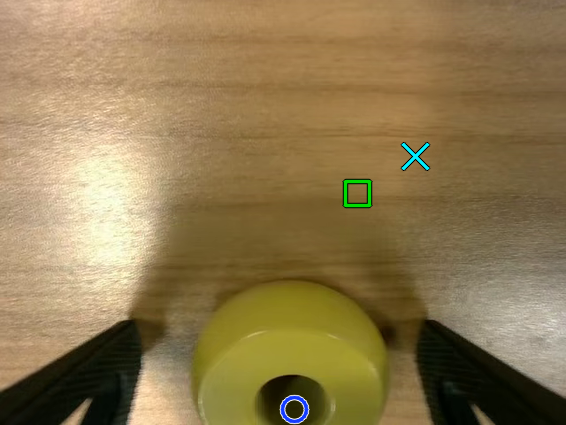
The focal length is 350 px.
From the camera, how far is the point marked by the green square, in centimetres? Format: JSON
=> {"value_cm": 8.3}
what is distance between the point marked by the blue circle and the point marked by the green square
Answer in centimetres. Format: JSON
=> {"value_cm": 5.6}
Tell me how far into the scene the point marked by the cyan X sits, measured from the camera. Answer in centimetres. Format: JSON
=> {"value_cm": 8.0}
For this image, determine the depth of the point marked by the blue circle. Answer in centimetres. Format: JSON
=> {"value_cm": 8.5}
